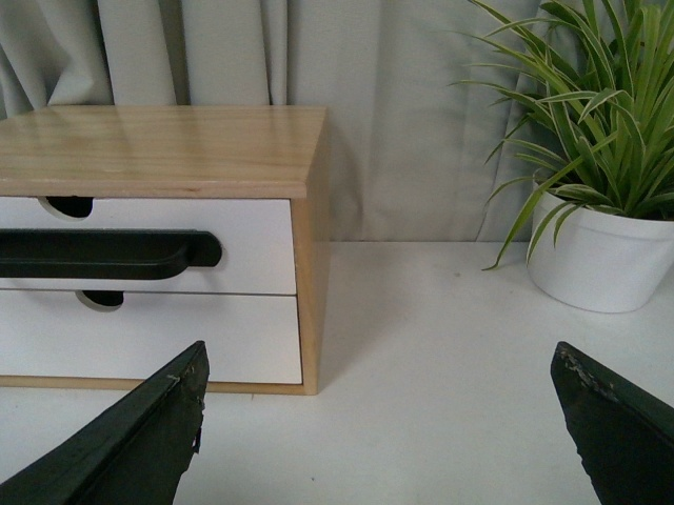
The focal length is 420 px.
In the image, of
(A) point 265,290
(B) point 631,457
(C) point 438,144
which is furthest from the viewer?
(C) point 438,144

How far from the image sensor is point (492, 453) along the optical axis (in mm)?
345

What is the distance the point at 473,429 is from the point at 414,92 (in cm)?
40.3

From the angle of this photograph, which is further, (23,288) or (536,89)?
(536,89)

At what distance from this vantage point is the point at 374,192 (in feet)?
1.992

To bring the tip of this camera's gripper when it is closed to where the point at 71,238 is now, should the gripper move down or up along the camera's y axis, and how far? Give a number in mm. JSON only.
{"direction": "up", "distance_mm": 37}

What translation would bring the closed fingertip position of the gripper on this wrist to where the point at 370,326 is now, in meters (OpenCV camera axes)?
(0.030, 0.058, 0.386)

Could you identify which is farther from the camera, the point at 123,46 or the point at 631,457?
the point at 123,46

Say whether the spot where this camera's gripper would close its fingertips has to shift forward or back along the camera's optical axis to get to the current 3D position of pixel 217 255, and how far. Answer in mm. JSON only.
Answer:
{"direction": "forward", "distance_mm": 205}

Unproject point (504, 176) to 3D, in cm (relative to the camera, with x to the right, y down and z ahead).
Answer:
(23.2, -11.3, 57.8)

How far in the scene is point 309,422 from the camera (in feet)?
1.213

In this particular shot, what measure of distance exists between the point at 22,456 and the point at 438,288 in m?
0.459

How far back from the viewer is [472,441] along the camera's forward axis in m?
0.355

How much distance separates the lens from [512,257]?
0.616m

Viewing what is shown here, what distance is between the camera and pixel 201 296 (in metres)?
0.330

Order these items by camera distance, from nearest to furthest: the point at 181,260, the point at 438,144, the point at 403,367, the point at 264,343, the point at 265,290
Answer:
the point at 181,260 < the point at 265,290 < the point at 264,343 < the point at 403,367 < the point at 438,144

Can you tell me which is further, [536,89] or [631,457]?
[536,89]

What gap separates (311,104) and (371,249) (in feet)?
0.747

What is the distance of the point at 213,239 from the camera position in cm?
30.0

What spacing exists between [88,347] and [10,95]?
0.373 metres

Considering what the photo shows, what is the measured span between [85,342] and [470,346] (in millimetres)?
378

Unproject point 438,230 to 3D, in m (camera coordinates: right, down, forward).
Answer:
(0.156, -0.041, 0.647)

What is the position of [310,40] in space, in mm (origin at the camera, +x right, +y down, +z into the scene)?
(-32, -254, 488)

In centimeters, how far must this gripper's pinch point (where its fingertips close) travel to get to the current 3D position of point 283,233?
20.7

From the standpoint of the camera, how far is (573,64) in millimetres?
491

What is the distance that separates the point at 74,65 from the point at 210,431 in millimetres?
464

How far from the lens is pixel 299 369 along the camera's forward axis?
1.229 ft
